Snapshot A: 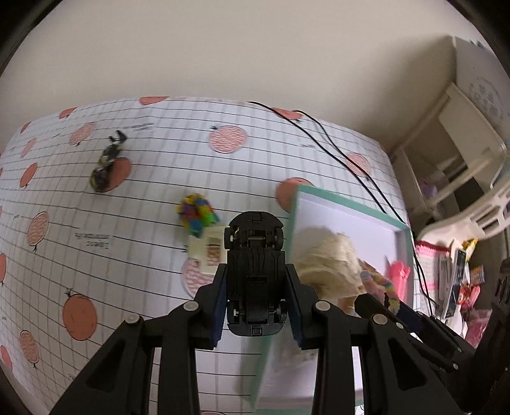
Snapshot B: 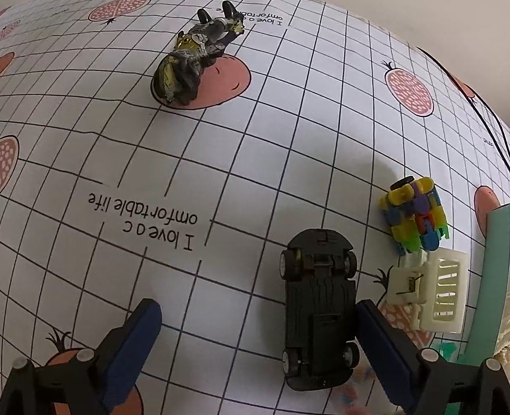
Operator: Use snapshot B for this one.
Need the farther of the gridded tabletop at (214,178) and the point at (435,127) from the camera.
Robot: point at (435,127)
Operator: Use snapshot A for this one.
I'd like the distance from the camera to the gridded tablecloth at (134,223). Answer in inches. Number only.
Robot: 8.9
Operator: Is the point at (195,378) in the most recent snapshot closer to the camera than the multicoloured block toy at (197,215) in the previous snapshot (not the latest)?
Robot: yes
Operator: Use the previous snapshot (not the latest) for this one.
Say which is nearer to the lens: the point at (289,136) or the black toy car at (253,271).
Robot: black toy car at (253,271)
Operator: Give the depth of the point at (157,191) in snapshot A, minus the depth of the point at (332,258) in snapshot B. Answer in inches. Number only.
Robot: 5.4
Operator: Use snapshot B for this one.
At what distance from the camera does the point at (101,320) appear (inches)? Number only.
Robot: 4.2
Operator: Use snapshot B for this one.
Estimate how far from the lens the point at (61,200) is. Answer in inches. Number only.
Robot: 4.8
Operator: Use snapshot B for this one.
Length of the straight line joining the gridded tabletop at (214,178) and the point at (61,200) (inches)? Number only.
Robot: 3.8
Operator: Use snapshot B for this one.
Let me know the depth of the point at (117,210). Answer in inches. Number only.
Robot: 5.0
